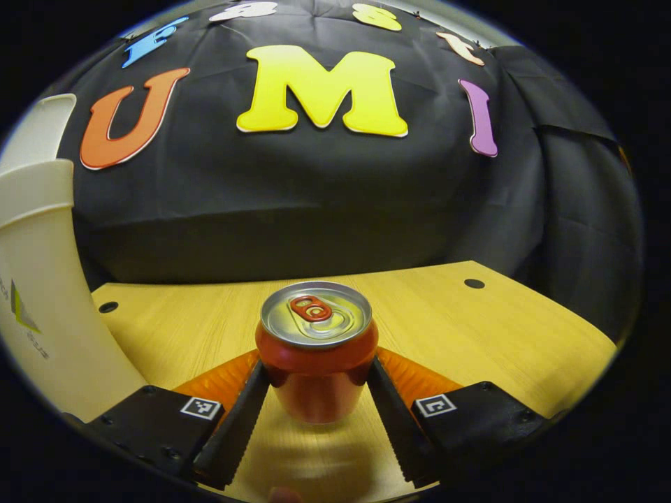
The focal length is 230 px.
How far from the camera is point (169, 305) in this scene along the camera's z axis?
1.133ft

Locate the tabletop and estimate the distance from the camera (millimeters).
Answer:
[491, 328], 294 millimeters

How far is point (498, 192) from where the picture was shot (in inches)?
21.84

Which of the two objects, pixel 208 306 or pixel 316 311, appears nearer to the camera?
pixel 316 311

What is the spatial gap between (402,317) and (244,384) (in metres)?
0.308

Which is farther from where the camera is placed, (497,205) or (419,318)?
(497,205)

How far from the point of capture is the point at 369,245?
19.95 inches

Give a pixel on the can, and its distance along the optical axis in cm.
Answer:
[316,349], 9.1 cm

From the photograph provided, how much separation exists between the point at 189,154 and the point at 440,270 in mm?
662

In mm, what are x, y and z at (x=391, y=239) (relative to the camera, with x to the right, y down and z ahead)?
(133, -33, 515)

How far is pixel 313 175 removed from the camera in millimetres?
405

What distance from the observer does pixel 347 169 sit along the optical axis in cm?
41.0

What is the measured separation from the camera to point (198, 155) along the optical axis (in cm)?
33.7

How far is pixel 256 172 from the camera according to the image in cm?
37.9

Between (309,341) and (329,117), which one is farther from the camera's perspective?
(329,117)

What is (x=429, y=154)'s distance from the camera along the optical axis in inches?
17.32

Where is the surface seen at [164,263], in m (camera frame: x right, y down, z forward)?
(-0.386, 0.029, 0.399)

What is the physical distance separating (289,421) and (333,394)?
118 mm

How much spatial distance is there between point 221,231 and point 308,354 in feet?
1.290
